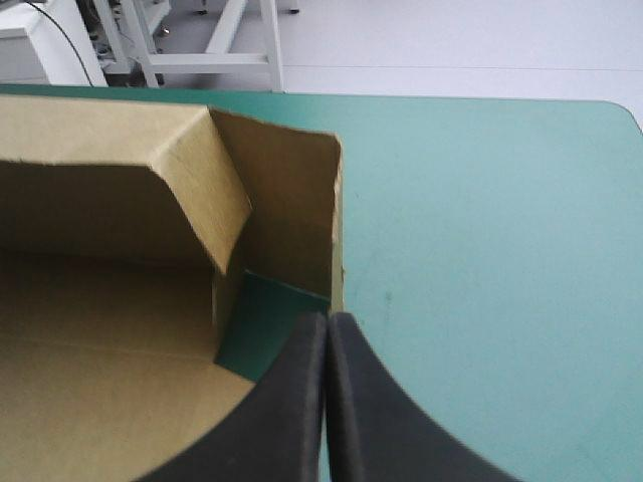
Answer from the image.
Point 606,378 has a depth from the camera of 39.9 centimetres.
The camera is separated from point 299,228 by 40.2 centimetres.
From the lens, point 608,24 is about 257.1 centimetres away.
As the crow flies, point 76,386 to point 299,228 is 21.7 centimetres.
Measured point to point, point 605,403 and point 303,253 are 26.1 centimetres apart.
